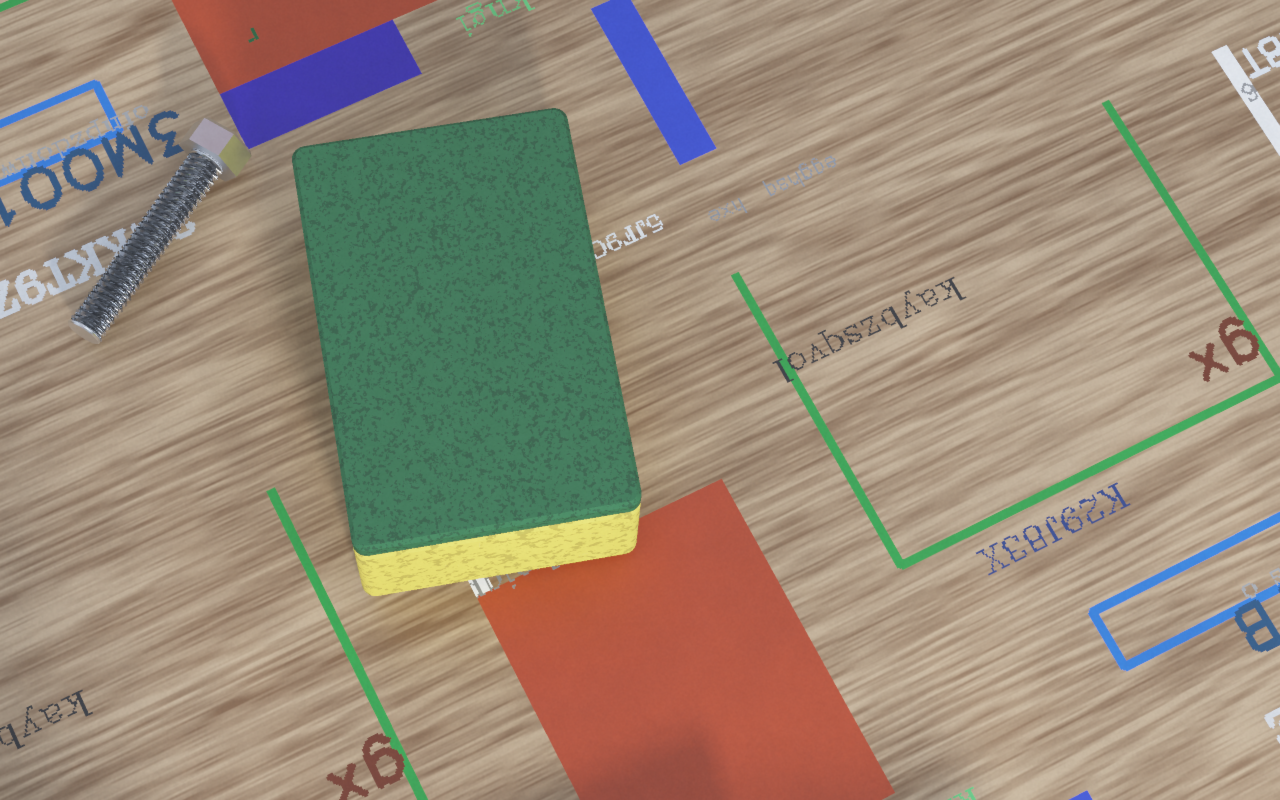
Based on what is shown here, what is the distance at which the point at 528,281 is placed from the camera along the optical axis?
2.064ft

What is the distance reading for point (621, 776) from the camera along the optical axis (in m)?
0.628

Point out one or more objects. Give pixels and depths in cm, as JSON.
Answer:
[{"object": "sponge", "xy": [466, 352], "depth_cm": 62.2}]

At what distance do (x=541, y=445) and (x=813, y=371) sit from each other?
8.8cm

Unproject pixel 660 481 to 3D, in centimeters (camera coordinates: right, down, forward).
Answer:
(0.5, 2.1, 65.5)

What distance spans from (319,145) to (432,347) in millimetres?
61

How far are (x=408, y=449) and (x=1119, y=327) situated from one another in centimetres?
19.2

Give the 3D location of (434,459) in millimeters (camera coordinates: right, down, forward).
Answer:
(-48, 14, 612)

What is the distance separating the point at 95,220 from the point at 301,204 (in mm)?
71

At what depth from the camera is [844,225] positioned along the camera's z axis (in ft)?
2.236

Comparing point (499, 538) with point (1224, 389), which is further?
point (1224, 389)

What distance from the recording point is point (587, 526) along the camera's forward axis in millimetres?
619

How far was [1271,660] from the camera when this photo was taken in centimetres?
64.4

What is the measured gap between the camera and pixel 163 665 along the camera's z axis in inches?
24.96

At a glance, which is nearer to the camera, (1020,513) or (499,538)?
(499,538)

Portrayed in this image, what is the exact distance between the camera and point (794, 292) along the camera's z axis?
2.213ft

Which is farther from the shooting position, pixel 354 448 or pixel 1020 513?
pixel 1020 513

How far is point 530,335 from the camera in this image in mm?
624
